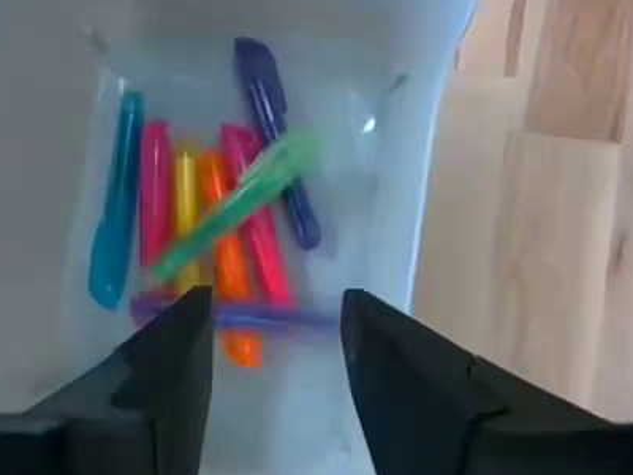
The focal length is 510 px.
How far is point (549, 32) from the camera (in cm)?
20.3
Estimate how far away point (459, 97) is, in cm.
20.5
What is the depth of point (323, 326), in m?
0.200
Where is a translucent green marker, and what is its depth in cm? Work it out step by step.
Location: (288, 155)
Opposite edges: (147, 282), (312, 136)
Span in the image = sqrt((312 - 147)**2 + (282 - 136)**2) = 220 px
Actual span ~ 8.5 cm
Depth = focal length * actual span / span in the image = 510 * 8.5 / 220 = 19.7 cm
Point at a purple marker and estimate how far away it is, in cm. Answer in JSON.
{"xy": [253, 56], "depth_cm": 20.7}
